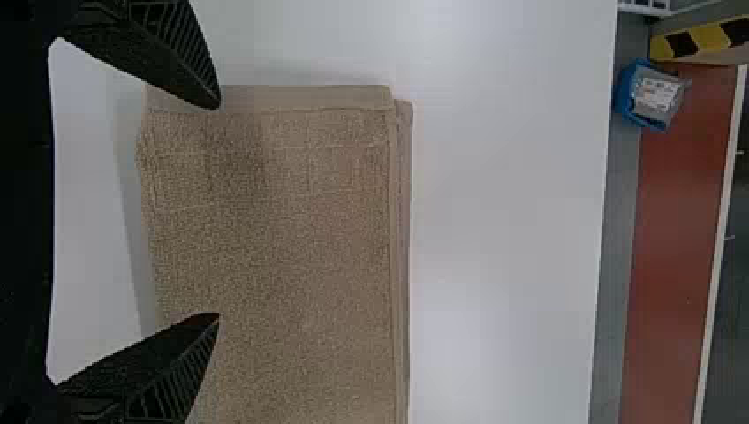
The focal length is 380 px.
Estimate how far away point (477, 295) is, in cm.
33.8
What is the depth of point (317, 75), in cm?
24.8
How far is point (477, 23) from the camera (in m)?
0.297
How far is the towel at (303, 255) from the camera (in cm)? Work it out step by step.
Actual size ≈ 16.9 cm
Endpoints: (152, 255), (405, 255)
Apparent size = 405 - 152 = 253 px
Distance = focal length · actual size / apparent size = 380 · 16.9 / 253 = 25.4 cm
